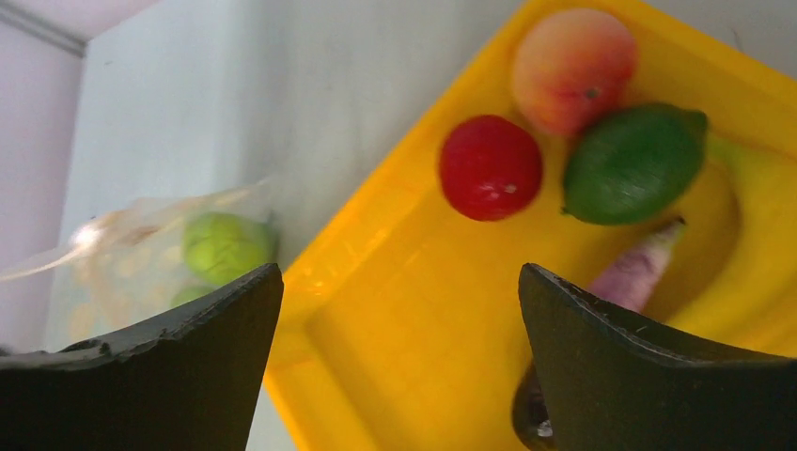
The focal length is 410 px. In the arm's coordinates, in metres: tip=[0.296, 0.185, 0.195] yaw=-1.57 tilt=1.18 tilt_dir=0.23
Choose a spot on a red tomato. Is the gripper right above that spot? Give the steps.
Red tomato: at (491, 159)
Spot straight below the gripper: (519, 298)
Offset right in the picture ≈ 0.006 m (as if seen from straight overhead; perspective puts the point's pixel left of the landing spot)
Offset up in the picture ≈ 0.082 m
Picture right, in the arm's axes = (cos(yaw), sin(yaw)) = (cos(-1.57), sin(-1.57)) = (0.001, -1.000)
Picture up, in the arm's axes = (-sin(yaw), cos(yaw)) = (1.000, 0.001)
Move = offset right · picture right + offset up · picture up = 0.006 · (0.001, -1.000) + 0.082 · (1.000, 0.001) = (0.082, -0.006) m
New position = tip + move = (0.296, 0.185) + (0.082, -0.006) = (0.378, 0.179) m
Length of the move = √(0.082² + (-0.006)²) = 0.082 m
Lined up (within 0.02 m)? 0.082 ≥ 0.02, so no
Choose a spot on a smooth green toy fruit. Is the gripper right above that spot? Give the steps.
Smooth green toy fruit: at (634, 164)
Spot straight below the gripper: (519, 298)
Offset right in the picture ≈ 0.083 m
Offset up in the picture ≈ 0.069 m
Picture right, in the arm's axes = (cos(yaw), sin(yaw)) = (cos(-1.57), sin(-1.57)) = (0.001, -1.000)
Picture up, in the arm's axes = (-sin(yaw), cos(yaw)) = (1.000, 0.001)
Move = offset right · picture right + offset up · picture up = 0.083 · (0.001, -1.000) + 0.069 · (1.000, 0.001) = (0.069, -0.083) m
New position = tip + move = (0.296, 0.185) + (0.069, -0.083) = (0.365, 0.102) m
Length of the move = √(0.069² + (-0.083)²) = 0.108 m
Lined up (within 0.02 m)? 0.108 ≥ 0.02, so no
